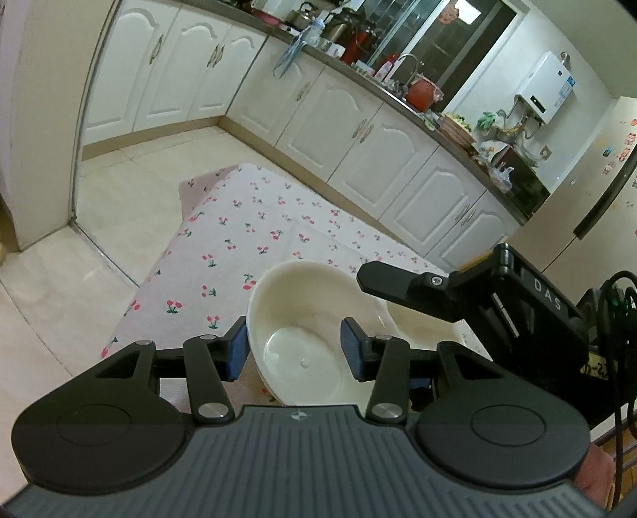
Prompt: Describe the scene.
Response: A black gripper reaches toward pale bowl-like dishes on a table with a printed cloth. Behind it is a kitchen with white cabinets, a dark countertop holding pots and other items, and a light tiled floor. A fridge stands on the right, near a white wall-mounted unit.

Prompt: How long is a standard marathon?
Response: A standard marathon is 42.195 kilometres long.

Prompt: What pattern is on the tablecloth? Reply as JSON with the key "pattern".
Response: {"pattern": "small red cherries"}

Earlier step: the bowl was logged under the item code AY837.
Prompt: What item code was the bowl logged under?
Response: The bowl was logged under the item code AY837.

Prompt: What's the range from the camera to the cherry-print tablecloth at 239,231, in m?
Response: 0.24 metres

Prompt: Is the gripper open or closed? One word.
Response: Open

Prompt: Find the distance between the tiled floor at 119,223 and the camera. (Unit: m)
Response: 0.75 metres

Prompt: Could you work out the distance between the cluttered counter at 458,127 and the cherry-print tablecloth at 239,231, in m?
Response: 1.54 metres

